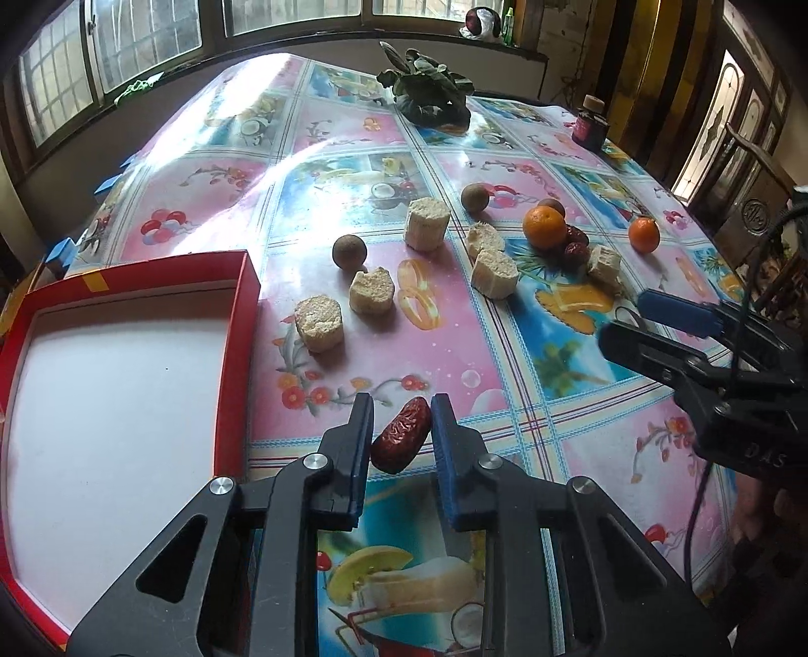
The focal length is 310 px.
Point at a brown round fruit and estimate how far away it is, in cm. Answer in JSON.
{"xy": [349, 251], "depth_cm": 17.7}
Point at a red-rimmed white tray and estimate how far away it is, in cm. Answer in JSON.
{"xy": [166, 377], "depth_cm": 13.5}
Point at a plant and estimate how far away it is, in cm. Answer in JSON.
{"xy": [430, 94], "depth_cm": 32.6}
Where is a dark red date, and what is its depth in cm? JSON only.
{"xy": [397, 446], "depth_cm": 10.3}
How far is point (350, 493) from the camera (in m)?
0.07
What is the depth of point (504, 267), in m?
0.18
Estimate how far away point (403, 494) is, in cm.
12.1
